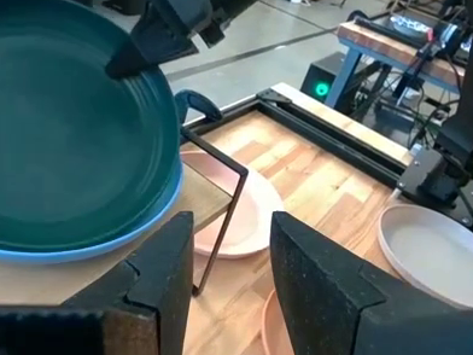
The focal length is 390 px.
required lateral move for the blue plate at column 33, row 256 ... Left
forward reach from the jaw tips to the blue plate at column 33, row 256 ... 9.3 centimetres
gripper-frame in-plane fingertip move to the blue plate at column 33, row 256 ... Left: 10.6 centimetres, down: 7.1 centimetres
